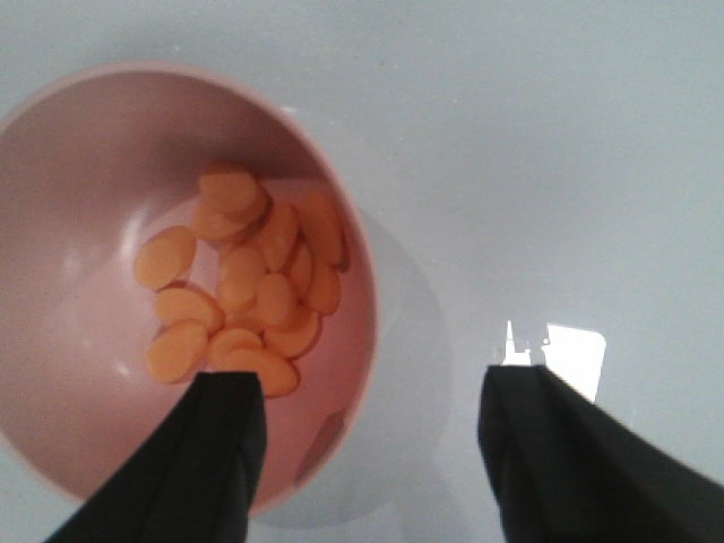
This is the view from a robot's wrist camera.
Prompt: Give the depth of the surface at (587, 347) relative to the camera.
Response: 0.198 m.

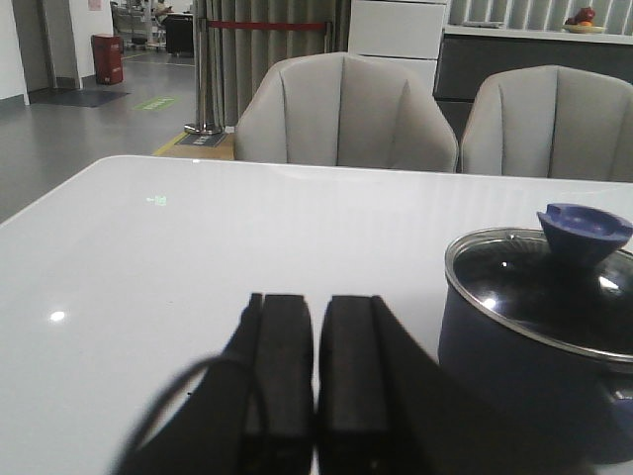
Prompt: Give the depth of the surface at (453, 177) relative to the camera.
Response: 0.854 m.

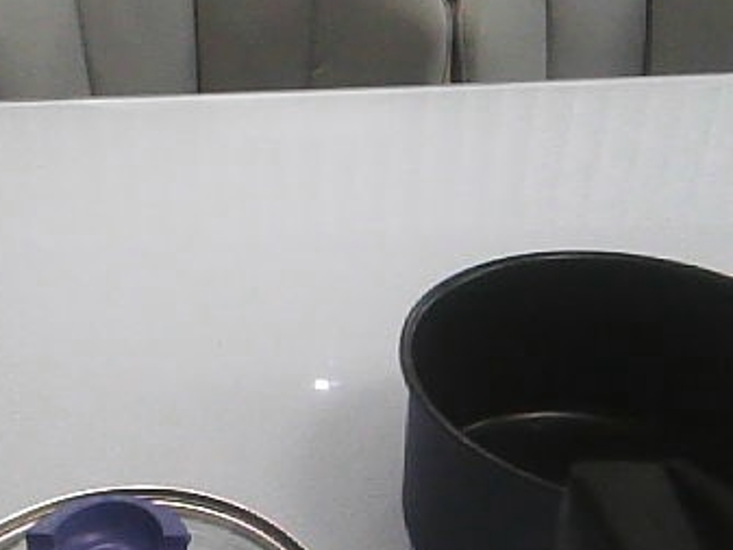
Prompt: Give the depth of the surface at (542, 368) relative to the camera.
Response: 0.503 m.

